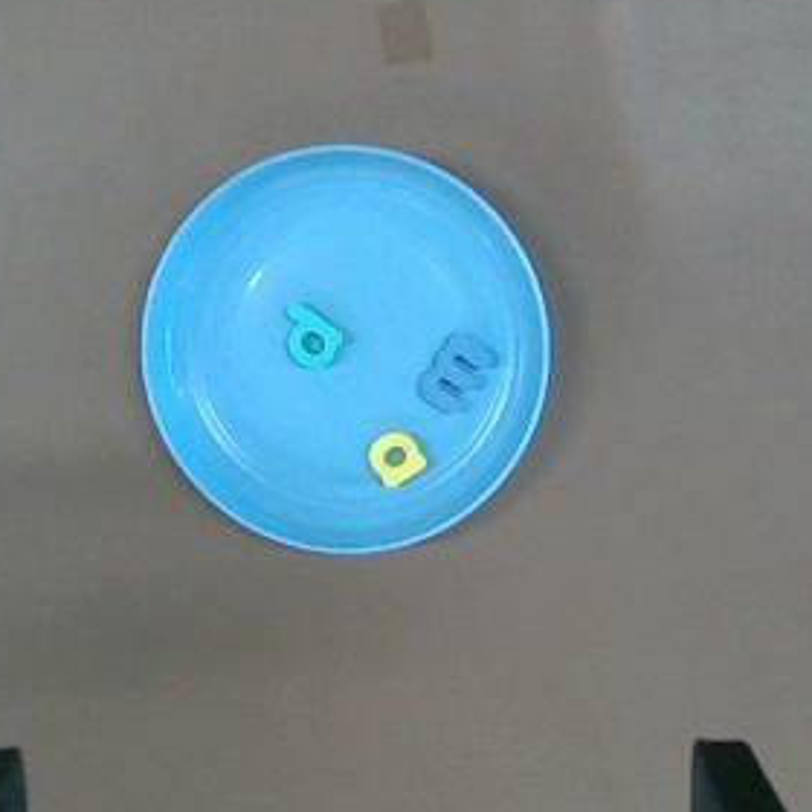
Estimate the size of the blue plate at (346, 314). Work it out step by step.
Physical span ~ 19.8 cm
Edge pixels: (346, 146), (346, 552)
Apparent span = 552 - 146 = 406 px
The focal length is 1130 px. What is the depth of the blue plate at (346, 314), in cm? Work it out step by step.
Distance = focal length * physical span / apparent span = 1130 * 19.8 / 406 = 55.1 cm
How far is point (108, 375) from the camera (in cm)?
57.1
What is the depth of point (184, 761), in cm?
58.9
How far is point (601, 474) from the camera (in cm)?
56.5
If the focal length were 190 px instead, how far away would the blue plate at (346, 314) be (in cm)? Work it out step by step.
Distance = focal length * physical span / apparent span = 190 * 19.8 / 406 = 9.3 cm
